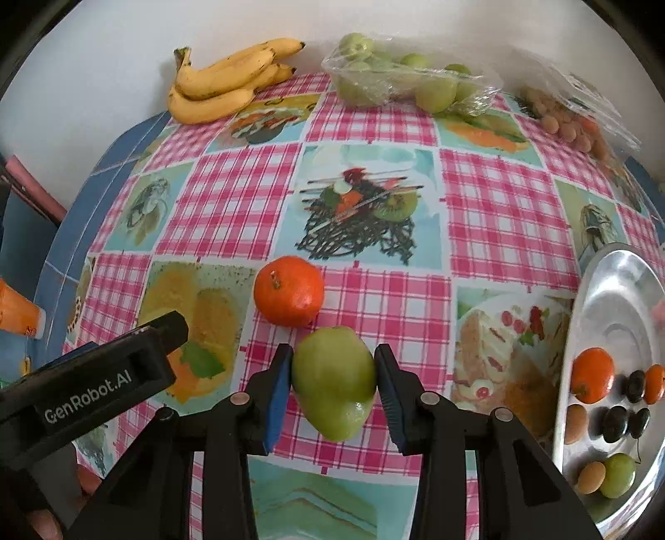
1. Camera-to-point (364, 76) range? Measure in mm.
172
2. Which one's further back, point (361, 264) or point (282, 299)?
point (361, 264)
3. Which is the far one, point (435, 378) or point (323, 71)?
point (323, 71)
4. Depth of point (300, 438) from the viewer? Measure in mm.
125
5. Is point (338, 224) less than 90 mm away from where the picture was taken? Answer yes or no.
no
6. How far from point (282, 299) is point (361, 264)? Measure in mm.
58
